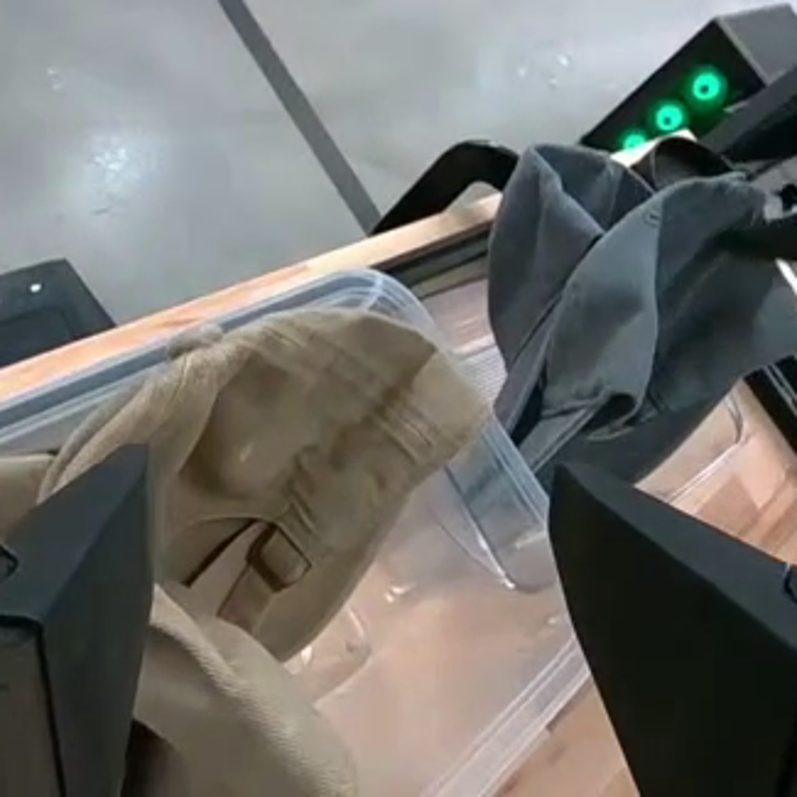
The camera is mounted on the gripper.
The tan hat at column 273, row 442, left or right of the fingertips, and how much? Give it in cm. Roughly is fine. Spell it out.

left: three centimetres

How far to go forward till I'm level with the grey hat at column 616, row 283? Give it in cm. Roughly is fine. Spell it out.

twenty-four centimetres

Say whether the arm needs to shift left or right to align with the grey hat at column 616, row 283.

right

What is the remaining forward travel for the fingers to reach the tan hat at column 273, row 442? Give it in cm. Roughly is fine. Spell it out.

sixteen centimetres

